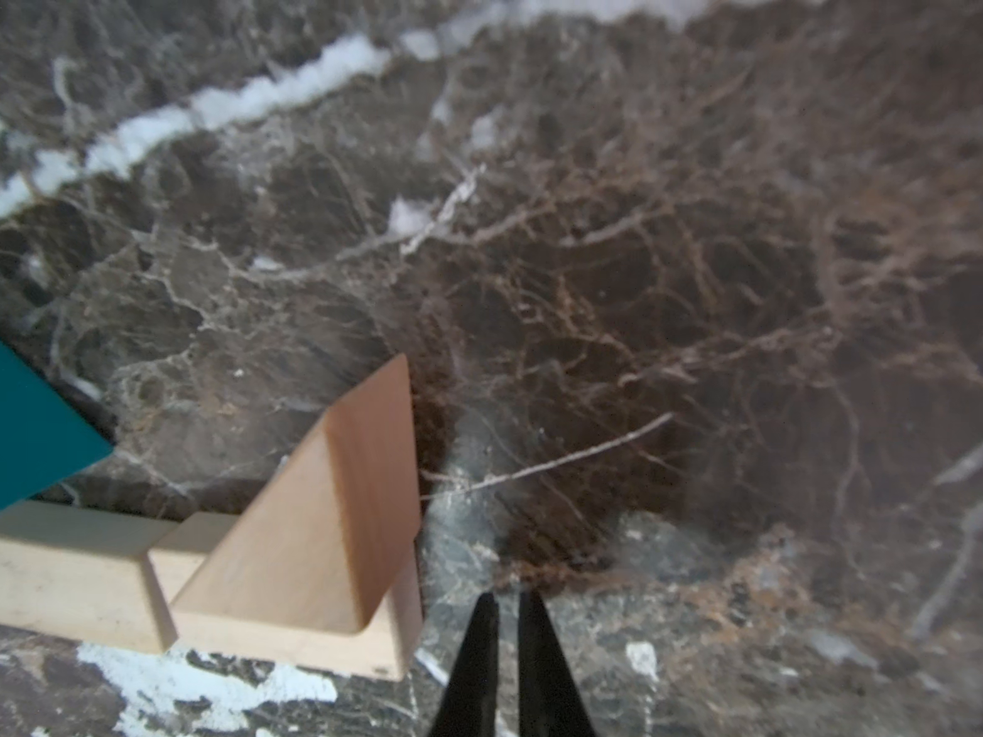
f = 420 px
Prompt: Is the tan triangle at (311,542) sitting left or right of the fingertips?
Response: left

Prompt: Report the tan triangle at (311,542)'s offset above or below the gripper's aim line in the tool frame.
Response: 35 mm up

